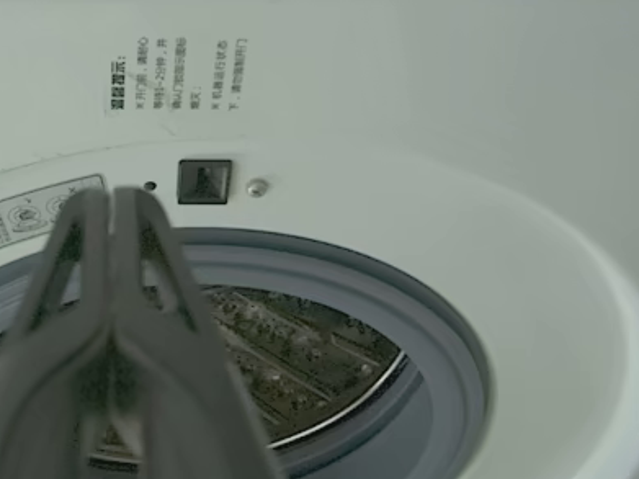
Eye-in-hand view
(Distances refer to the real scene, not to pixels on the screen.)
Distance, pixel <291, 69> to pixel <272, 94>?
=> 1.1 cm
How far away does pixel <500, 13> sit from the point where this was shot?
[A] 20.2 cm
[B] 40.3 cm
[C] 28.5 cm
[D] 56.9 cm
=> C
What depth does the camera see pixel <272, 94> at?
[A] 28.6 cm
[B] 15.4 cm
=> A
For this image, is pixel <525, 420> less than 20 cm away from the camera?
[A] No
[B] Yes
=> A
